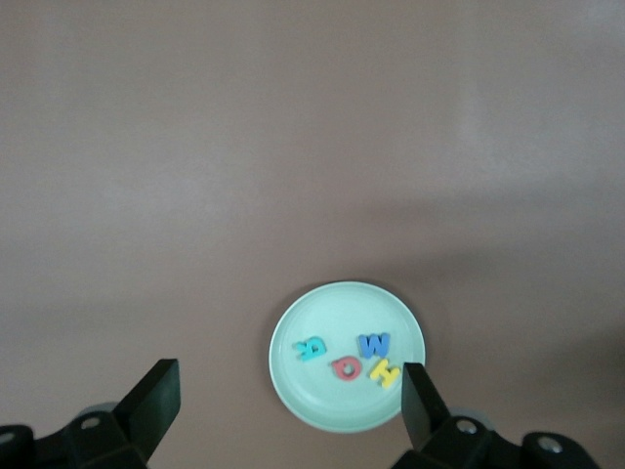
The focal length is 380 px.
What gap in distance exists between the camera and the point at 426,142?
19.03 inches

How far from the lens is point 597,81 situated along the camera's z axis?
483mm

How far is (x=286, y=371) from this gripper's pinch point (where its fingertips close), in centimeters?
35.3

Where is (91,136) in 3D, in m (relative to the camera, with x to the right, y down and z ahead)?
(-0.280, -0.128, 0.468)

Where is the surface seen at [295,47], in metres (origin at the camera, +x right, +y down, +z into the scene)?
(-0.025, -0.237, 0.467)

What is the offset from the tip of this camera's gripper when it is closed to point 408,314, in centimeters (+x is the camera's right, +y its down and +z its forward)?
(12.8, 3.3, 31.3)

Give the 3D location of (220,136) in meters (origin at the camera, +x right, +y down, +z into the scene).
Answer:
(-0.120, -0.128, 0.474)

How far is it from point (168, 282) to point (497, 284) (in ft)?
1.428

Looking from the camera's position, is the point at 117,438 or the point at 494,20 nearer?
the point at 117,438

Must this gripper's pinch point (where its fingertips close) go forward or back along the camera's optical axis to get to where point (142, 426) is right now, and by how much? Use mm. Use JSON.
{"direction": "back", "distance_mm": 46}

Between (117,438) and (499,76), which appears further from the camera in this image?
(499,76)

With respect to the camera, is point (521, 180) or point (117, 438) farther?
point (521, 180)

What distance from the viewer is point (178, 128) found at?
1.546 feet

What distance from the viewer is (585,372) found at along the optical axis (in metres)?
0.522

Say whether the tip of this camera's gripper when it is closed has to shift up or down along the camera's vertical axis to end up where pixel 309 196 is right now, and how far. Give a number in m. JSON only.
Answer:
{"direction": "up", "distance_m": 0.116}

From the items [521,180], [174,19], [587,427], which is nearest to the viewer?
[174,19]

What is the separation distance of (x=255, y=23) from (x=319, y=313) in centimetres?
37.2

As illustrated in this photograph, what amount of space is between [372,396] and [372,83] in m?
0.409

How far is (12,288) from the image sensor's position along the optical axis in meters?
0.483

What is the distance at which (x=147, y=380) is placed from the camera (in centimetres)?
13.0

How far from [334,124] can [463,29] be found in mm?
200

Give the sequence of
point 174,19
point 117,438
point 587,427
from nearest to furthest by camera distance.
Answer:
1. point 117,438
2. point 174,19
3. point 587,427

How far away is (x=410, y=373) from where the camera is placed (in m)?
0.138

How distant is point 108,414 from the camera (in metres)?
0.110

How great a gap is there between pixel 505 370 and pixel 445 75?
15.83 inches

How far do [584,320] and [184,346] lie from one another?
0.544 meters

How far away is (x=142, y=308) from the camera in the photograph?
19.36 inches
